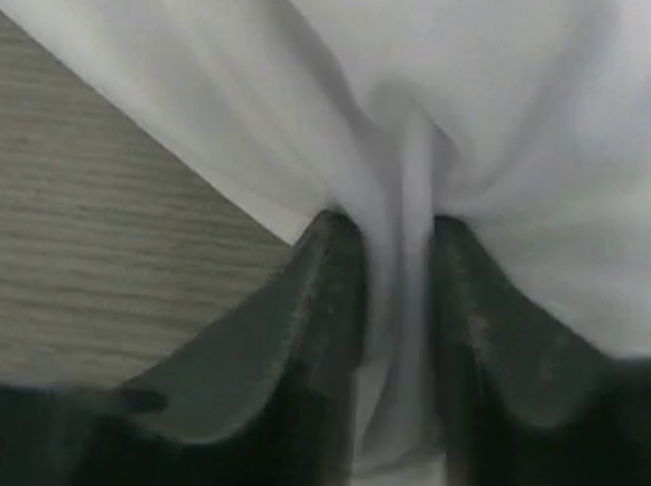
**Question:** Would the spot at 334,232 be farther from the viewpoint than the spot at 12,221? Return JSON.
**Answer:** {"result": false}

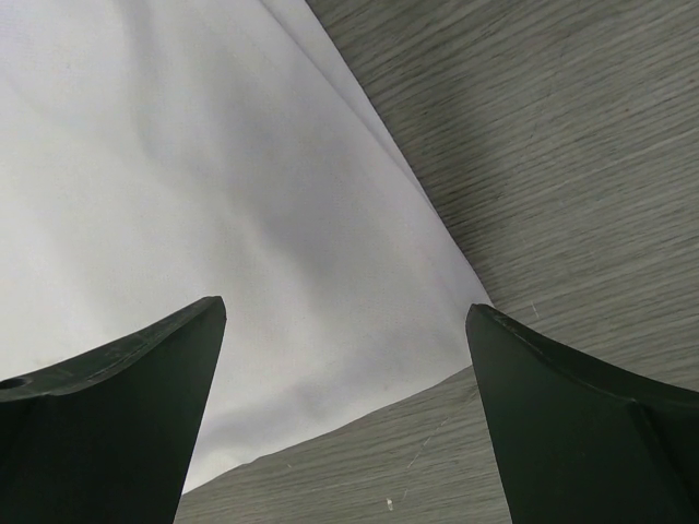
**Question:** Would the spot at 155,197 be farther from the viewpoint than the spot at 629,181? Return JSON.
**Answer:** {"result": true}

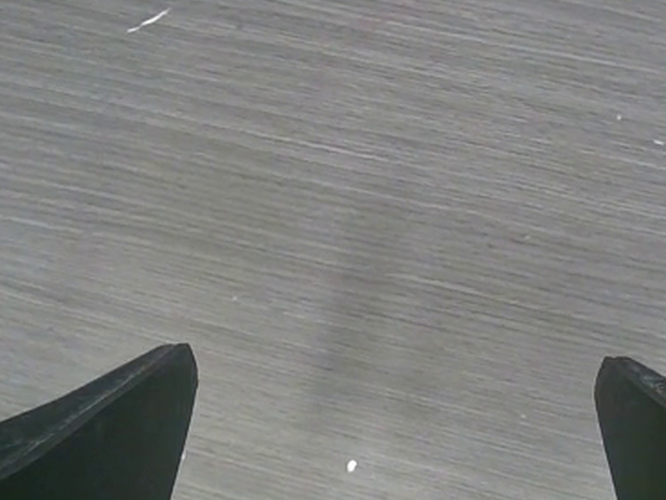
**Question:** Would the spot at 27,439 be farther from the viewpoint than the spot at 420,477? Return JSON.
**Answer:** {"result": false}

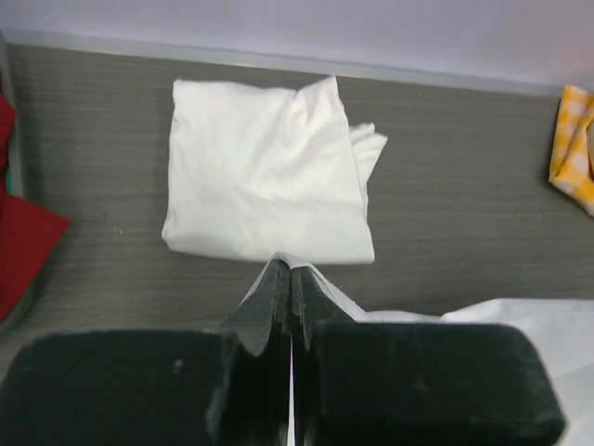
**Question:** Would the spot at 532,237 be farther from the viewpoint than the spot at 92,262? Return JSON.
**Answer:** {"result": true}

